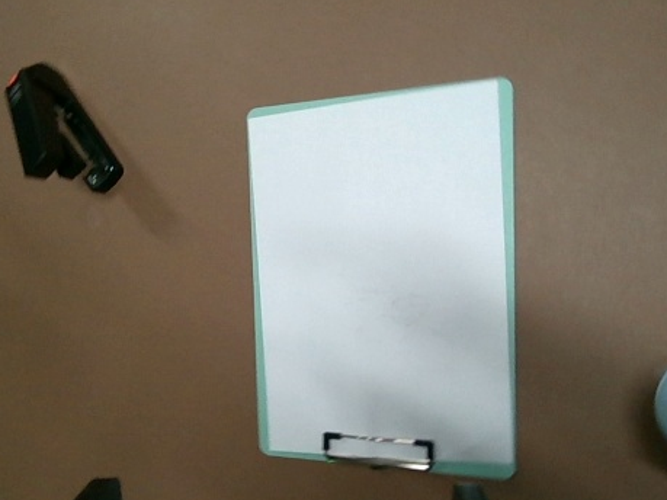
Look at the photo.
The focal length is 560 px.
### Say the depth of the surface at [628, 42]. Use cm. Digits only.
40.7

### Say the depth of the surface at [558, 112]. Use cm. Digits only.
42.1

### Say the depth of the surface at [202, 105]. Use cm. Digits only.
51.9

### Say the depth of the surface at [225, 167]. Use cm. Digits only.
51.2

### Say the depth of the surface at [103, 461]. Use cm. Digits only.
56.4

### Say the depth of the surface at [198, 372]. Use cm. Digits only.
52.4

